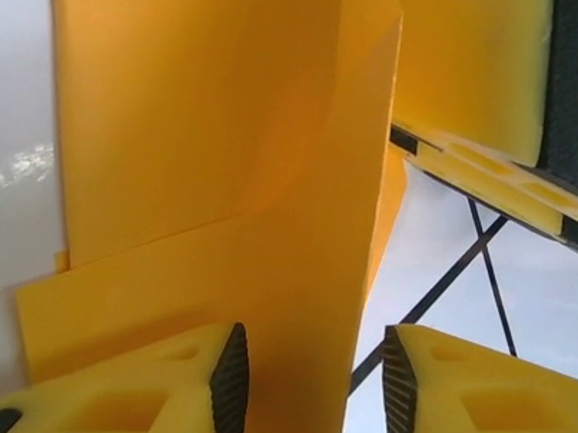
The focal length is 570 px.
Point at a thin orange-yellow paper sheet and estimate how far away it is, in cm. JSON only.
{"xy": [229, 12], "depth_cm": 11.6}
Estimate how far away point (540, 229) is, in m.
0.145
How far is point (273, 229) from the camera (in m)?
0.111
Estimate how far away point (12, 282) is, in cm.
8.1
